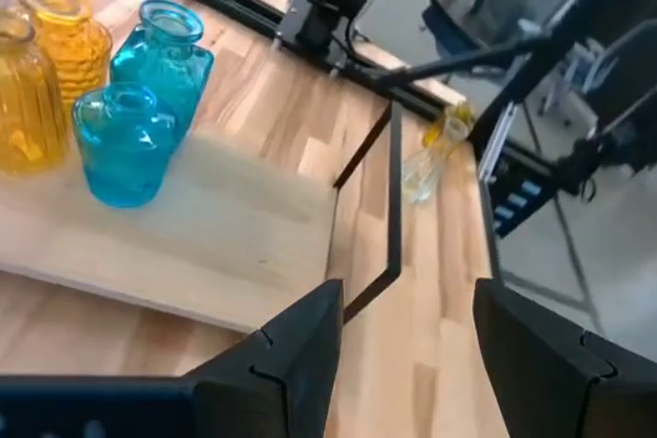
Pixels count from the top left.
(1) how far do I still have to push forward to be even with the amber-yellow vase near (21,141)
I need it in centimetres.
Solution: 20.4 cm
(2) Is the amber-yellow vase near (21,141) sitting left or right of the fingertips?
Solution: left
(3) What vertical jog, in the gripper frame, puts the fingertips in line with the amber-yellow vase near (21,141) (centimetres)?
Solution: up: 1.4 cm
